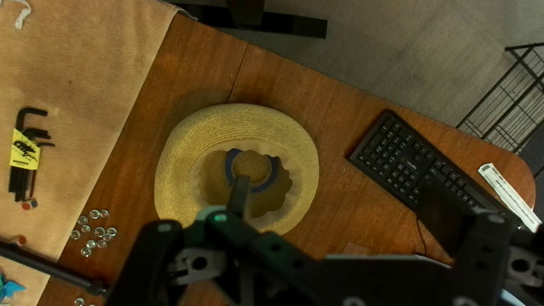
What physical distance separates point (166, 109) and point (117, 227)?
0.937ft

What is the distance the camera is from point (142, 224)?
2.256 ft

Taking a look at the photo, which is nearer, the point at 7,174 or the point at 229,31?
the point at 7,174

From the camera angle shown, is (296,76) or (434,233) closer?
(434,233)

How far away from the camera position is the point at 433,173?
2.243 ft

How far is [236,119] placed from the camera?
0.553 metres

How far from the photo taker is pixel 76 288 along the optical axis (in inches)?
28.05

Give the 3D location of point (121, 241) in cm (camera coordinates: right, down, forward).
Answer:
(-34.0, 19.4, 69.4)

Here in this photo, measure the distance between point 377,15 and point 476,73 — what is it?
537 millimetres

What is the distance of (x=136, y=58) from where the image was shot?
1.984 ft

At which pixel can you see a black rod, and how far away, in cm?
(46,266), 67.5 cm

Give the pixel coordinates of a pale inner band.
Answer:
(250,145)

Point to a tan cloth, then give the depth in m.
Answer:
(89, 63), 0.602 m

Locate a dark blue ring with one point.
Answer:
(229, 163)

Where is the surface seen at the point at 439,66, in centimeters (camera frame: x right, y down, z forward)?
(74.2, -39.8, 140.5)

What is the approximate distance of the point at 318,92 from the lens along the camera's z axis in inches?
25.34

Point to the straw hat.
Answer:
(250, 165)

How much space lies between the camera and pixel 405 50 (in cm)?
138.0

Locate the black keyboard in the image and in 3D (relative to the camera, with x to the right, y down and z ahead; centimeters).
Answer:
[403, 161], at (27.8, 1.6, 67.0)

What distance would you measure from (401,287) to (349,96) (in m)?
0.599

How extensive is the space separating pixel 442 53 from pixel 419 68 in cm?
11.6

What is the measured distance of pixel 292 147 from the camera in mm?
575

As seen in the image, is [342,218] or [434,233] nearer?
[434,233]
